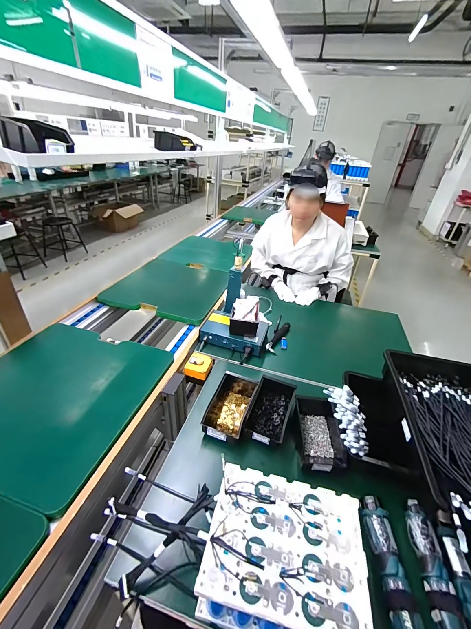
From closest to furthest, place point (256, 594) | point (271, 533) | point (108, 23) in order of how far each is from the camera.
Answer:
point (256, 594) < point (271, 533) < point (108, 23)

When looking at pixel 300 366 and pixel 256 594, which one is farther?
pixel 300 366

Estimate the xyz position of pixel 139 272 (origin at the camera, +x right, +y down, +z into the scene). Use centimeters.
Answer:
(-51.4, -22.4, 147.0)

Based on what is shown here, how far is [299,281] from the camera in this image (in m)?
1.427

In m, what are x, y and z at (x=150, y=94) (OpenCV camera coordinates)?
(-0.383, -0.994, 1.238)

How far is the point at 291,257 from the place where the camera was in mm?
1355

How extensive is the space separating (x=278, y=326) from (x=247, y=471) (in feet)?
2.323

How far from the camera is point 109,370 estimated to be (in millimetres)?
870

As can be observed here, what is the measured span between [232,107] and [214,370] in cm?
228.2

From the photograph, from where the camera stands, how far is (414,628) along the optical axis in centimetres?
42.8

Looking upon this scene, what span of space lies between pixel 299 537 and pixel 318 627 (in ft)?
0.308

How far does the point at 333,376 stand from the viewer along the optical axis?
3.114ft

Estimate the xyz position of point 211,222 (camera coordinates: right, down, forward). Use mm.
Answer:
(-206, -777, 2328)

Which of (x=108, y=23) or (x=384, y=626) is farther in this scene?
(x=108, y=23)

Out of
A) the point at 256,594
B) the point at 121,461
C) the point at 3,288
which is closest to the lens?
the point at 256,594

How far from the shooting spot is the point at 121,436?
2.154 feet

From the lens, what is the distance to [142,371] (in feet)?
2.853

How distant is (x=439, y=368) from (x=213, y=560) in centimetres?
79.0

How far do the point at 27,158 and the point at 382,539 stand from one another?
43.24 inches

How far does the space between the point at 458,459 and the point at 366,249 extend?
6.236 ft

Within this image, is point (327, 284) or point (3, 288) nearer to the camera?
point (3, 288)

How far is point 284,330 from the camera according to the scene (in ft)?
3.725

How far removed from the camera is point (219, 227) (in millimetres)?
2374
